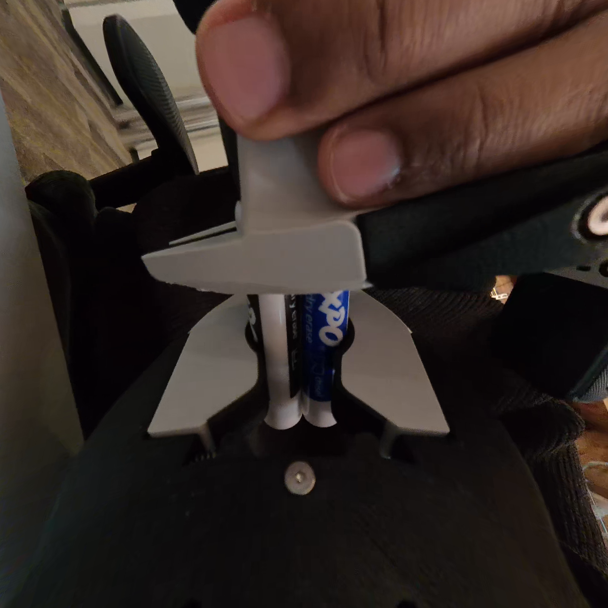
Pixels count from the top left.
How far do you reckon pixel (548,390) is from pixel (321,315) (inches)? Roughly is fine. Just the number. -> 4
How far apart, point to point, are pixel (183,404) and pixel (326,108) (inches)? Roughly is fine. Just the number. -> 3
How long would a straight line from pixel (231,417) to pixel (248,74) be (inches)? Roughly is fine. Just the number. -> 3
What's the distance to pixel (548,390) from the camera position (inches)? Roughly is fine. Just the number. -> 4
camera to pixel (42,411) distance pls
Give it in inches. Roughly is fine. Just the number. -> 4
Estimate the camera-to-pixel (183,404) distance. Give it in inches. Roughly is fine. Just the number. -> 3
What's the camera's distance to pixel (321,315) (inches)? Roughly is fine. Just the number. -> 3
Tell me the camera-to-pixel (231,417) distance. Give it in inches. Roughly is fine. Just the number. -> 3
